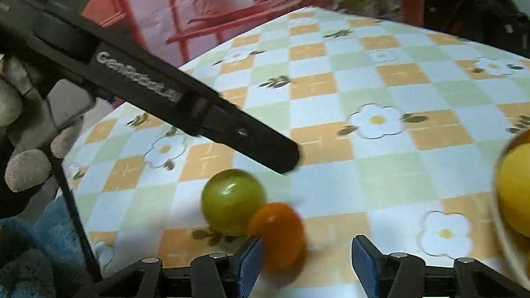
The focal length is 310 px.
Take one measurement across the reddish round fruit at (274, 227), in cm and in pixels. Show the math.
Physical span ≈ 3.8 cm
Edge pixels: (263, 206), (292, 263)
Span in the image = √((292 - 263)² + (263 - 206)²) = 64 px
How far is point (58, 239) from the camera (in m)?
0.21
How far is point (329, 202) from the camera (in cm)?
21.8
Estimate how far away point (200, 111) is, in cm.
10.2
